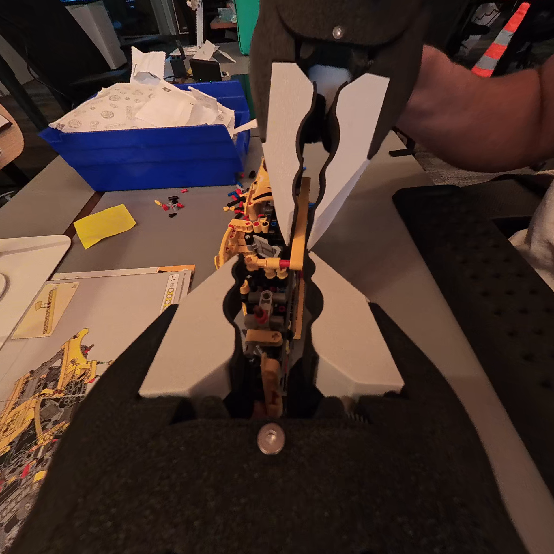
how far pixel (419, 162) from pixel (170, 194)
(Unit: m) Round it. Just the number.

1.91

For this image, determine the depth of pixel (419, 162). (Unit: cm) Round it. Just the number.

169

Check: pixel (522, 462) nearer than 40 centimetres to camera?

yes

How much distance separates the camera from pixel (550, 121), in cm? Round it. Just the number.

25

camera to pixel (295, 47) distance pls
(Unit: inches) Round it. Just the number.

5

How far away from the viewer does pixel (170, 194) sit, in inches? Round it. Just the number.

16

